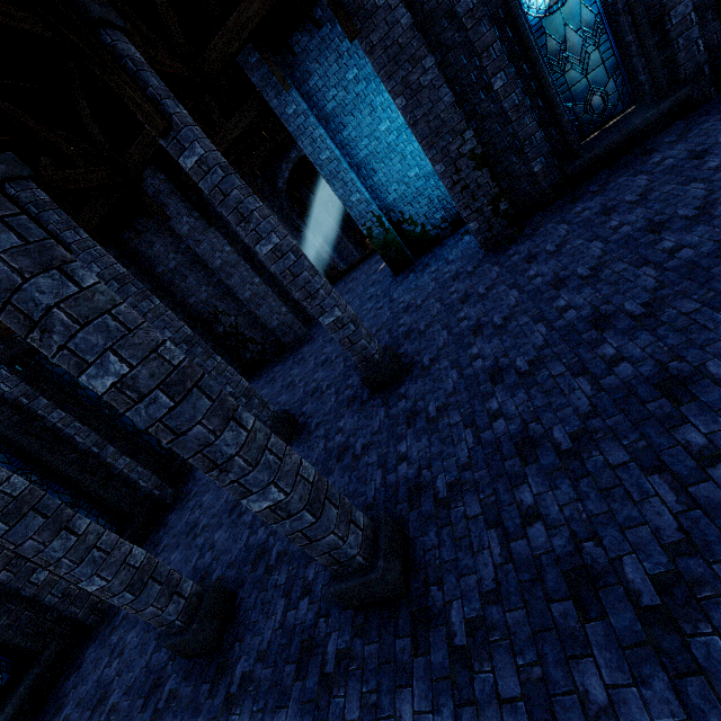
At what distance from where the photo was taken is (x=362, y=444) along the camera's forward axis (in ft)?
20.7

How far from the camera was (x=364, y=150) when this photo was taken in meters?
11.1

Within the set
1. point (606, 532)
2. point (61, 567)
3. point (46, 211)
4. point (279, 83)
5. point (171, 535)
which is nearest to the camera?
point (606, 532)

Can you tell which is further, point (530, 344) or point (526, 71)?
point (526, 71)

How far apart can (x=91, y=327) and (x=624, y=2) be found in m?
10.4

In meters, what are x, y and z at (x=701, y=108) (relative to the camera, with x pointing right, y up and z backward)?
(7.00, 5.17, -7.41)

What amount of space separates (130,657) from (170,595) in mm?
2671

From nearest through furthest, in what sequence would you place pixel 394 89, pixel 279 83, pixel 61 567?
pixel 61 567 < pixel 394 89 < pixel 279 83

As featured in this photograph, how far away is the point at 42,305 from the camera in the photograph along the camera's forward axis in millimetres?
2379

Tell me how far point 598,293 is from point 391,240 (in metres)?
7.92

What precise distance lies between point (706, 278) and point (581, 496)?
3119 millimetres

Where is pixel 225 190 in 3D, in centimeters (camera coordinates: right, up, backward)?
(-212, 267, -567)

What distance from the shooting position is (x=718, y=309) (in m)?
3.85

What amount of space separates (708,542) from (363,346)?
520cm

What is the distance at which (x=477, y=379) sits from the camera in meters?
5.61

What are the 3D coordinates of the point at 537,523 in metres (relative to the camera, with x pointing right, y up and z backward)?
(1.68, -1.54, -3.42)

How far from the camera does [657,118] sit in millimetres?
7406

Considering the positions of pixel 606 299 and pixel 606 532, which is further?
pixel 606 299

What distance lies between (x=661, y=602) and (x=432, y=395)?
12.5ft

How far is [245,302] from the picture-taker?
13867mm

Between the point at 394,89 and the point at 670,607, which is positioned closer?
the point at 670,607

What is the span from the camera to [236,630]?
4.95 m

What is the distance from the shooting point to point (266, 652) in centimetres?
434
